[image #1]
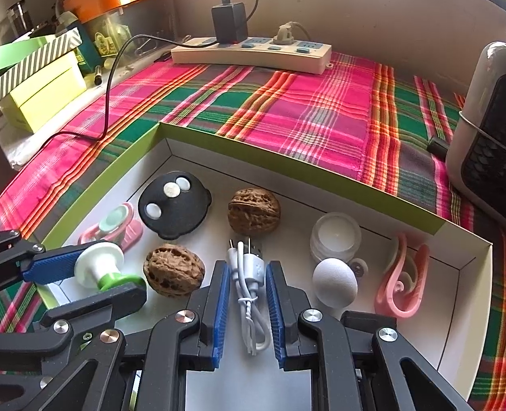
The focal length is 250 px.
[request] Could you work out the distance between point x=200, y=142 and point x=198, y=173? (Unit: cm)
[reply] 2.6
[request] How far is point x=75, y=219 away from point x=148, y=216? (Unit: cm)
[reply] 5.5
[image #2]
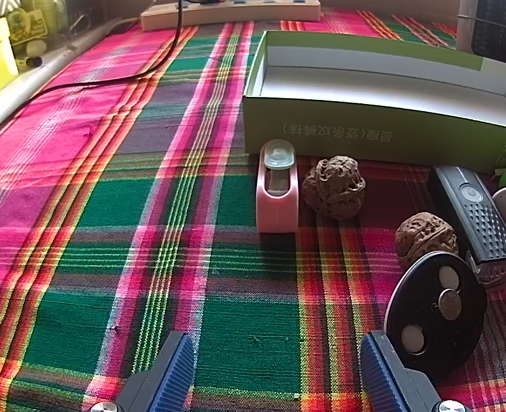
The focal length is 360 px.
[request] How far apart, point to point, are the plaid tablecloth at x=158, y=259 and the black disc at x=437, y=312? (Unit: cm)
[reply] 11.4
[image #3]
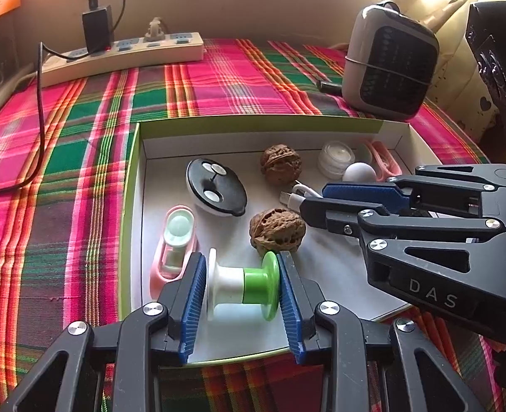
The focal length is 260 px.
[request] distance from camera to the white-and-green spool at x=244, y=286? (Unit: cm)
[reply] 10.6
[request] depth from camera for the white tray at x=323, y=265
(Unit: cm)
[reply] 14.8
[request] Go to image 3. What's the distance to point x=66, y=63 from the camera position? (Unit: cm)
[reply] 24.4
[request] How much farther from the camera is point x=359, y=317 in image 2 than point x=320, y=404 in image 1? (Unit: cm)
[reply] 8.0
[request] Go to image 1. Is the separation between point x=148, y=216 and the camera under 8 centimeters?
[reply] no
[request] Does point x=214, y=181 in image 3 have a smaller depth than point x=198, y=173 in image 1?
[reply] yes
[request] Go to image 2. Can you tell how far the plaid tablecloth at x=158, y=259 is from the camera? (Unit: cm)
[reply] 15.4
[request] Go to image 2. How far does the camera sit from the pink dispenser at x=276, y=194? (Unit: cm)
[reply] 15.4
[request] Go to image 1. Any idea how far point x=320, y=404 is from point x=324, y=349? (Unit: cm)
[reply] 1.8
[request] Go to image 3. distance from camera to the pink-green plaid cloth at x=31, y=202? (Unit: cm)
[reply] 14.1
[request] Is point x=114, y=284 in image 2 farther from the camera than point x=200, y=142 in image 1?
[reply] no
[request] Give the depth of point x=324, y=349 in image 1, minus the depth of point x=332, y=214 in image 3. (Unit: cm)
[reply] -7.3
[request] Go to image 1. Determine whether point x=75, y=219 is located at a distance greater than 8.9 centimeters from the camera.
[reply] yes
